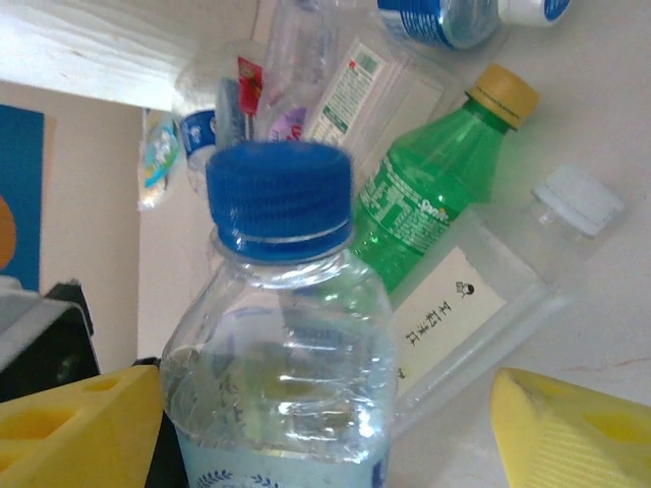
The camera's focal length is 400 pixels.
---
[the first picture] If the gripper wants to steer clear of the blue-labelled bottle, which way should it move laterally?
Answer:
Left
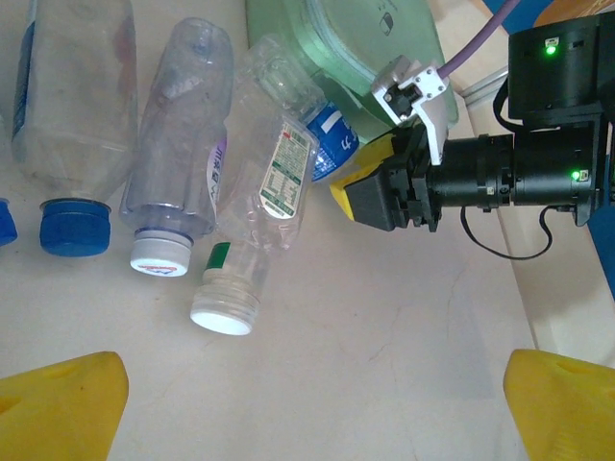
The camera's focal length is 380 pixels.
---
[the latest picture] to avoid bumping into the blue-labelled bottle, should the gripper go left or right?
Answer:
Right
